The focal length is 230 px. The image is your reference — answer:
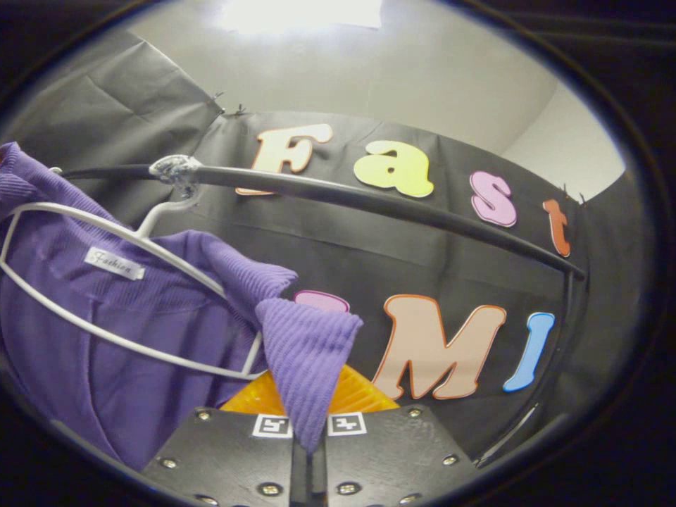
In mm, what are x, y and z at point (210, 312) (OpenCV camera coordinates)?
(-119, 63, 181)

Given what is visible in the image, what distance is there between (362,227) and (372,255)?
84 millimetres

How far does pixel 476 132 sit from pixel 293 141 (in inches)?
34.59

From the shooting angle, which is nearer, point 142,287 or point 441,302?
point 142,287

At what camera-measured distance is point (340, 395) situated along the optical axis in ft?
0.280

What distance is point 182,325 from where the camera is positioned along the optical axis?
0.157m

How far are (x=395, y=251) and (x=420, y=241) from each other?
79 millimetres

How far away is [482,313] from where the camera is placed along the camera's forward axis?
1.520 feet

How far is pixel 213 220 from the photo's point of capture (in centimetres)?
56.9

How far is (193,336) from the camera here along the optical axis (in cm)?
16.0

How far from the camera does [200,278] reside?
0.560 ft

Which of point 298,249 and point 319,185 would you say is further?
point 298,249

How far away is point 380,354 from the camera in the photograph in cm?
43.9

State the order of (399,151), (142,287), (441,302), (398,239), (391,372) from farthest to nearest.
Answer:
(399,151) > (398,239) > (441,302) > (391,372) > (142,287)

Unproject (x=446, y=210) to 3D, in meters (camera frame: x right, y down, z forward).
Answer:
(0.315, -0.141, 0.592)

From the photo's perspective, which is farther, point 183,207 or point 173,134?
point 173,134

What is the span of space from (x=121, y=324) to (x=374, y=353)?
0.454 metres

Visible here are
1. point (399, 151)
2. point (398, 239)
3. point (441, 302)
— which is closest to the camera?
point (441, 302)

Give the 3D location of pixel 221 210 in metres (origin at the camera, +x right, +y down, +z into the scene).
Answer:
(-0.332, -0.143, 0.580)

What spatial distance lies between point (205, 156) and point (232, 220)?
0.368m

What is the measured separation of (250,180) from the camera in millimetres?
159

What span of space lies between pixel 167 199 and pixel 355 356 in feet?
2.423

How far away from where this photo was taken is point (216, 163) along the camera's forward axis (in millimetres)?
647
